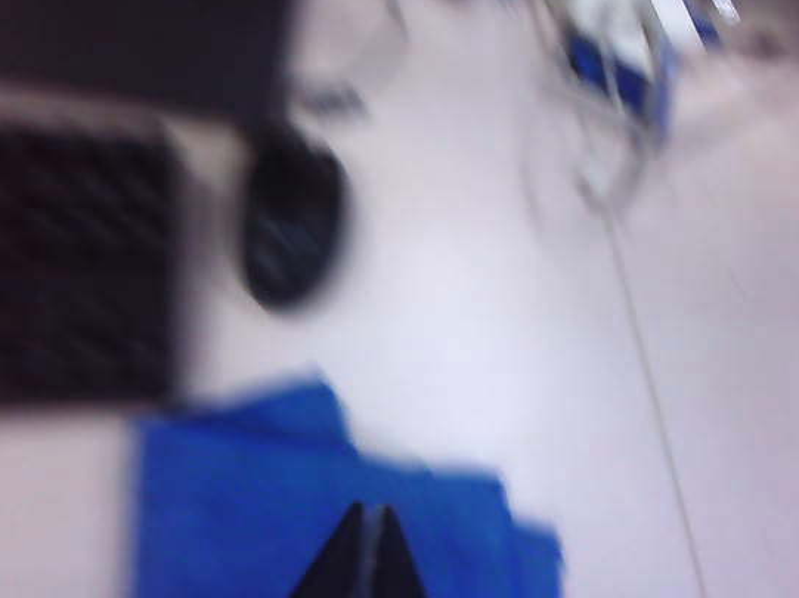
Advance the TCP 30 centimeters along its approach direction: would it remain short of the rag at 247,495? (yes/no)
no

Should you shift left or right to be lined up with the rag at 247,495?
left

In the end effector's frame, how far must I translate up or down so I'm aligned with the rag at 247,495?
15.3 centimeters down

